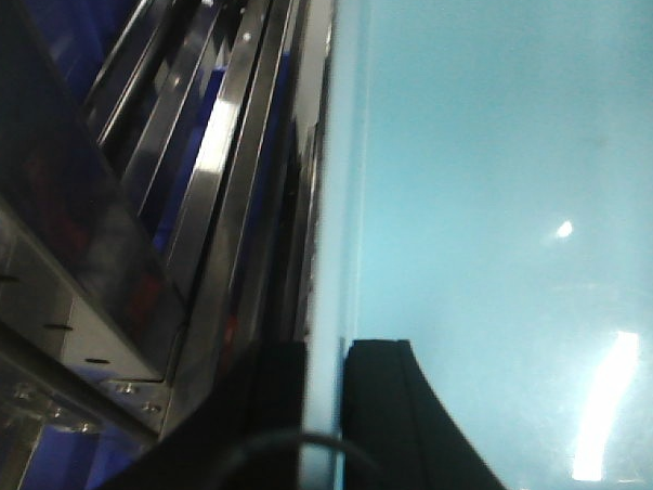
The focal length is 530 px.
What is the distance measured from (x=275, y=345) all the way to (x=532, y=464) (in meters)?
0.129

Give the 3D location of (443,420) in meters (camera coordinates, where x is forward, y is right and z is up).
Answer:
(0.084, 0.018, -0.027)

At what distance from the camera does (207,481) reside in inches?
2.72

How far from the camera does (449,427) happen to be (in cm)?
8.2

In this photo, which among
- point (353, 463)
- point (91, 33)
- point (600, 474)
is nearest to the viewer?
point (353, 463)

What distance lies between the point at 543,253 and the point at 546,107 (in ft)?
0.183

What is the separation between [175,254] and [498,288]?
242 millimetres

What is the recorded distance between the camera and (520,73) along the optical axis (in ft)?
0.683

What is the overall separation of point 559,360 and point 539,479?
0.134 ft

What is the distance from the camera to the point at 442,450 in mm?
77

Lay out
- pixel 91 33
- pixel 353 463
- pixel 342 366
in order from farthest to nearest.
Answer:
1. pixel 91 33
2. pixel 342 366
3. pixel 353 463

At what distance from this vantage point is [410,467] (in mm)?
74

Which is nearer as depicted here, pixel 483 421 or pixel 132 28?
pixel 483 421

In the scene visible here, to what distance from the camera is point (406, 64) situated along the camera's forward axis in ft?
0.745

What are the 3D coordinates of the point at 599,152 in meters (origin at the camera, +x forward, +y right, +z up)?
(0.203, 0.103, 0.035)

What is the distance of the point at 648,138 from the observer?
0.202 meters

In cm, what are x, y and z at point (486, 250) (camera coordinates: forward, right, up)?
(21.0, 6.2, -0.2)

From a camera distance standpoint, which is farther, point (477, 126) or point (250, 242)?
point (250, 242)

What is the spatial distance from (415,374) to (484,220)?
0.129 m

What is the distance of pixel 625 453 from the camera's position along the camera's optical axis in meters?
0.188

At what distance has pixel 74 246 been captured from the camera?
0.205 meters

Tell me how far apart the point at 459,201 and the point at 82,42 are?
0.340m
